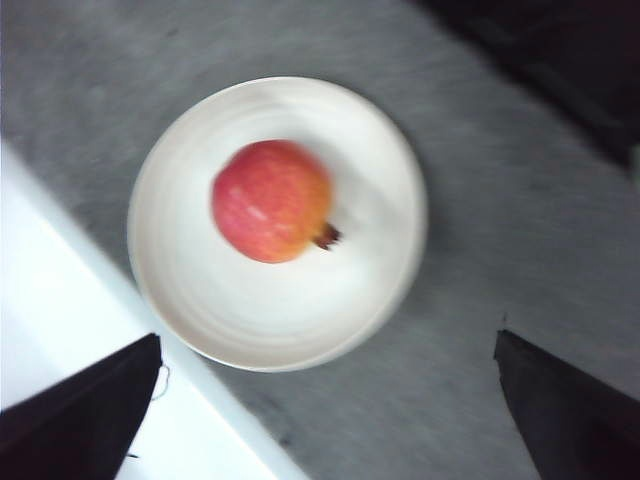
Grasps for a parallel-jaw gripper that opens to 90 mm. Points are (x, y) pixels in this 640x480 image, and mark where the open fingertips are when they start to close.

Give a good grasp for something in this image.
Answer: [[245, 261], [305, 142]]

